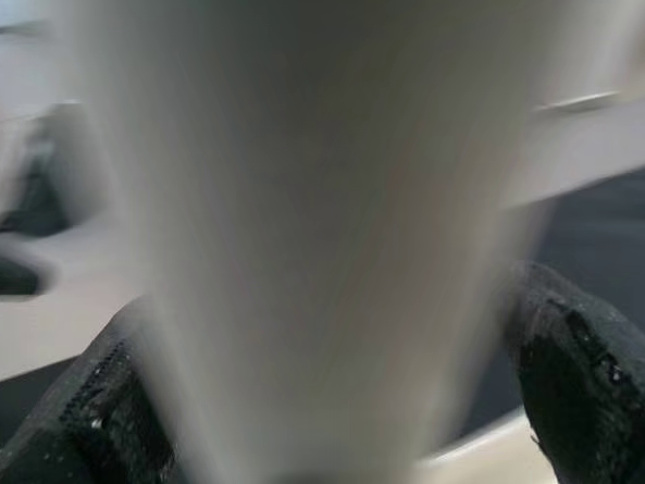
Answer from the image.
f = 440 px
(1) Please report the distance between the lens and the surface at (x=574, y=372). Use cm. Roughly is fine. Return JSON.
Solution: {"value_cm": 7}
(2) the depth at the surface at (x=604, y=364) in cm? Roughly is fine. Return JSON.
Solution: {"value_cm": 6}
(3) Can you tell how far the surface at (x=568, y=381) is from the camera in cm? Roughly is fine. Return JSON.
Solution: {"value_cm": 7}
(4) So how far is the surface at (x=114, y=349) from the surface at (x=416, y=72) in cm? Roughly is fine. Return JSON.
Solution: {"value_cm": 6}
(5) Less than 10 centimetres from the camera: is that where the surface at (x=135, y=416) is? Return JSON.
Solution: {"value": true}
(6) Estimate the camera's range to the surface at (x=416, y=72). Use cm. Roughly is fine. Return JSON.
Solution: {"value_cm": 4}
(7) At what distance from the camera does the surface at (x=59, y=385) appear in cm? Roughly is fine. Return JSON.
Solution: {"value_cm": 7}
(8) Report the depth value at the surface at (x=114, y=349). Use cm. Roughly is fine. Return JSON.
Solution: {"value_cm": 7}
